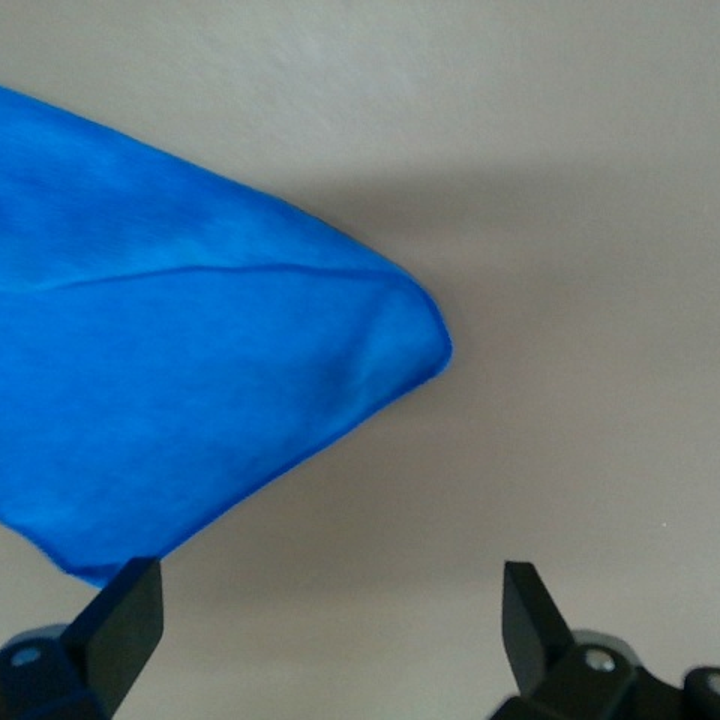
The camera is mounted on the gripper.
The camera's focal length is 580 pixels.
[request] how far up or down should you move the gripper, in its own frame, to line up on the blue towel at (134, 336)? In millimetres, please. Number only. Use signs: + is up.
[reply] 55
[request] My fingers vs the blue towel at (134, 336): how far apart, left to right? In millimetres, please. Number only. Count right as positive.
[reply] -121
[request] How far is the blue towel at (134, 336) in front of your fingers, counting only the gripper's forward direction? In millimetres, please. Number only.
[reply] 165
